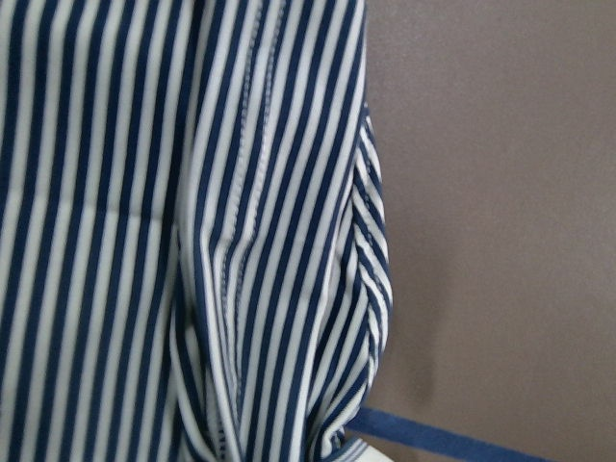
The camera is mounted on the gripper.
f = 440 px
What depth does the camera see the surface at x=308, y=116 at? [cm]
14.1
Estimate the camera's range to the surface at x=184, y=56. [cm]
13.0
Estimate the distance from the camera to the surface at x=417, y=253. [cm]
16.4
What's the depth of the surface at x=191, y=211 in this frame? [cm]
13.0
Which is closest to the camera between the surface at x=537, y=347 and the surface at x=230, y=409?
surface at x=230, y=409
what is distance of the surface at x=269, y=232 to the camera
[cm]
14.2
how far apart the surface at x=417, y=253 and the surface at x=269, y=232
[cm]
5.8
